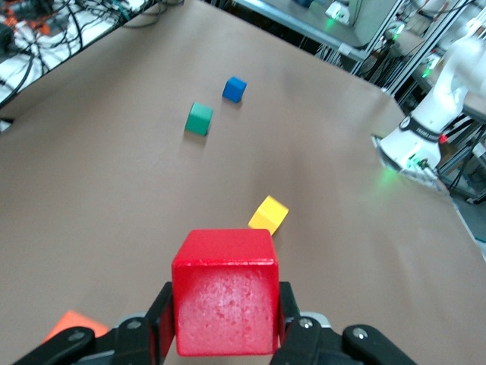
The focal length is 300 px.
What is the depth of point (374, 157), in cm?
98.6
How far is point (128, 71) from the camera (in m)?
0.769
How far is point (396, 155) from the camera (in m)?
1.004
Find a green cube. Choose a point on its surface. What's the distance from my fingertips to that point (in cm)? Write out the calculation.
Where the fingertips would meet: pixel (226, 297), depth ≈ 16.4 cm
Green cube: pixel (198, 122), depth ≈ 67.6 cm
Forward = object depth - fingertip depth = 67.6 - 16.4 = 51.2 cm
Right of the fingertips ≈ -9.7 cm
Down from the fingertips ≈ -20.8 cm
Distance = √(forward² + right² + down²) = √(51.2² + (-9.7)² + (-20.8)²) = 56.1 cm
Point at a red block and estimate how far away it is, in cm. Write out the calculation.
Position in the image: (225, 269)
Opposite edges: (173, 293), (277, 291)
Apparent size = √((277 - 173)² + (293 - 291)²) = 104 px
Physical size ≈ 4.8 cm
Depth = focal length · physical size / apparent size = 300 · 4.8 / 104 = 13.8 cm
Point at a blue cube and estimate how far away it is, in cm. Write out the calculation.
Position in the image: (235, 87)
Opposite edges: (229, 99), (239, 79)
Apparent size = √((239 - 229)² + (99 - 79)²) = 22 px
Physical size ≈ 6.2 cm
Depth = focal length · physical size / apparent size = 300 · 6.2 / 22 = 84.5 cm
